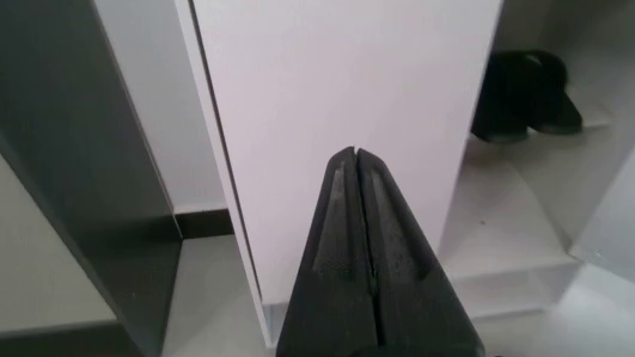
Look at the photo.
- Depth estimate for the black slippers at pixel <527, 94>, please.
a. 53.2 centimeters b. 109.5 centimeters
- a.
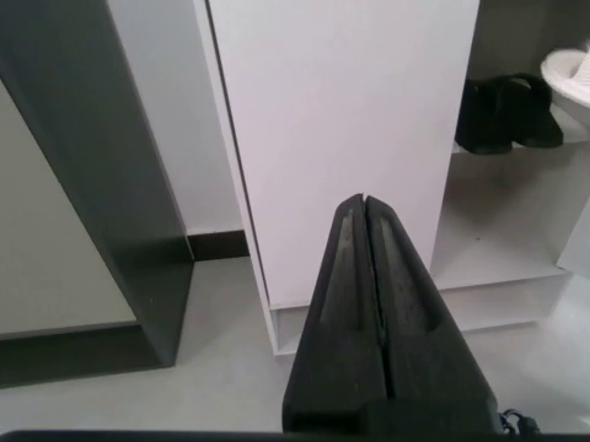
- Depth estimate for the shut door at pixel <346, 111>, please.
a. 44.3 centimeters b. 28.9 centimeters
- a.
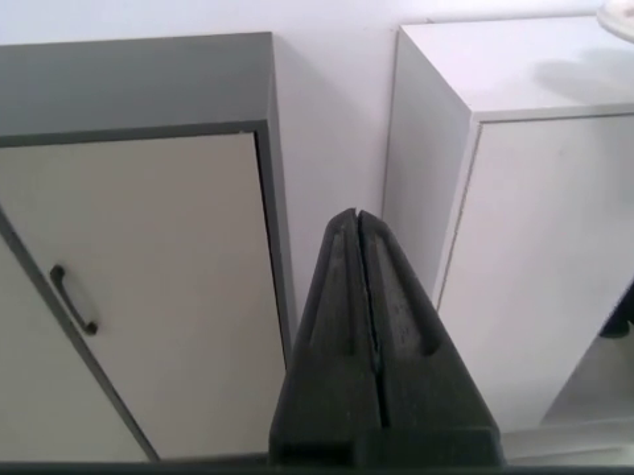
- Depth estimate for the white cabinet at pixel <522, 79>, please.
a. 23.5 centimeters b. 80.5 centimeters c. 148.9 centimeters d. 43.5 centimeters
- d.
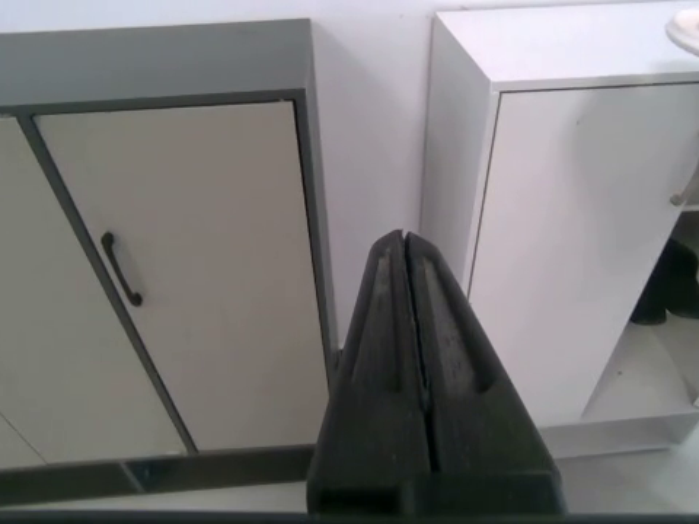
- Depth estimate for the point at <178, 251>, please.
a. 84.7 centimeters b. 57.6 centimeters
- b.
